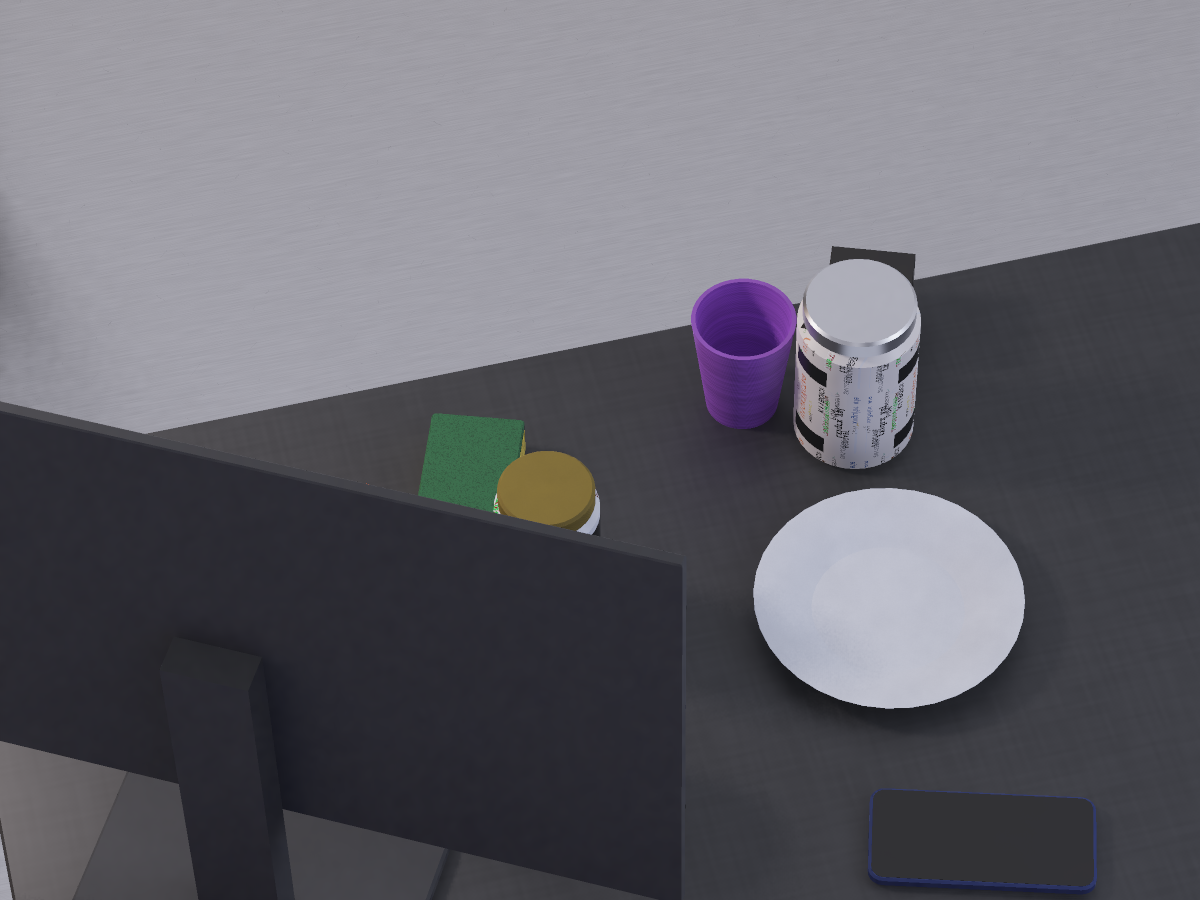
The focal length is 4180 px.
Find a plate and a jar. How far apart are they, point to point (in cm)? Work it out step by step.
Plate: at (889, 598), depth ≈ 281.4 cm
Jar: at (856, 364), depth ≈ 279.1 cm
Difference across the image ≈ 15.9 cm
Depth difference = 281.4 - 279.1 = 2.3 cm
Straight-line distance = √(difference across the image² + depth difference²) = √(15.9² + 2.3²) = 16.1 cm
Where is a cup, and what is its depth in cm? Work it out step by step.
Location: (743, 349)
Edges: (743, 279), (743, 428)
Size in pixels = 428 - 279 = 149 px
Physical size ≈ 10.5 cm
Distance = focal length · physical size / size in pixels = 4180 · 10.5 / 149 = 294.6 cm
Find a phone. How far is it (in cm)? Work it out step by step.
Location: (982, 841)
Edges: (869, 836), (1096, 846)
Size in pixels = √((1096 - 869)² + (846 - 836)²) = 227 px
Physical size ≈ 14.6 cm
Distance = focal length · physical size / size in pixels = 4180 · 14.6 / 227 = 268.8 cm
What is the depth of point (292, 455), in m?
2.90
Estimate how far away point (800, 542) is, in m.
2.83
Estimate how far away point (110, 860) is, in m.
2.69
